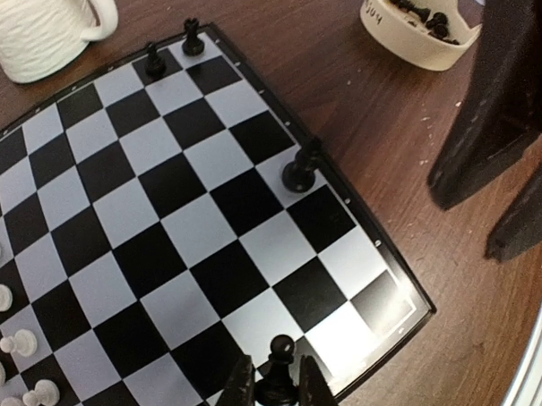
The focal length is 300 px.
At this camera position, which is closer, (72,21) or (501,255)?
(501,255)

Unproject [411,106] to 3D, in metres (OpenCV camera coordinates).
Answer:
(0.125, -0.087, 0.240)

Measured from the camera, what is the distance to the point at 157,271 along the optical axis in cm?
14.9

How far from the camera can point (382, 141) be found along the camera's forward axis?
220 millimetres

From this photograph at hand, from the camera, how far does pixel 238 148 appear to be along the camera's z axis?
0.18 meters

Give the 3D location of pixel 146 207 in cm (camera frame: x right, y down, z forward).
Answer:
(-7.0, 0.2, 16.0)

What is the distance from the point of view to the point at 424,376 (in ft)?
0.53

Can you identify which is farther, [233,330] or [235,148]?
[235,148]

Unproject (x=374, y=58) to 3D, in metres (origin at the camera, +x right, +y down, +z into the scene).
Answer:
(0.099, -0.140, 0.256)

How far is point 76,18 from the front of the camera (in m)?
0.18

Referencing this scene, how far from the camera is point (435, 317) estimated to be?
0.18 metres

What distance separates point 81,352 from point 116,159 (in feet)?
0.38

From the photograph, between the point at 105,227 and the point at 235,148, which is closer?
the point at 105,227

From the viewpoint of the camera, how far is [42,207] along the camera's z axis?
151 mm

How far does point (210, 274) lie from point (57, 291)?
91 mm

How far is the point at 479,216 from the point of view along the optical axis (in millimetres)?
211

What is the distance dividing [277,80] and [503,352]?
0.29 meters

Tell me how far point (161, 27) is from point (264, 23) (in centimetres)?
9.7

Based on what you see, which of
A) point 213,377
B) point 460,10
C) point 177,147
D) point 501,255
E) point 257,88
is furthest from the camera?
point 460,10

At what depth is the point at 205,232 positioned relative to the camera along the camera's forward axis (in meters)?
0.16

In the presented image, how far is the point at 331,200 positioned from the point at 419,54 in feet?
0.65

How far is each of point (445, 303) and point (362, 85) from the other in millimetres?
188

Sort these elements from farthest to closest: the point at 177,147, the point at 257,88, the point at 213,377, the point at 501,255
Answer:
the point at 257,88
the point at 177,147
the point at 213,377
the point at 501,255
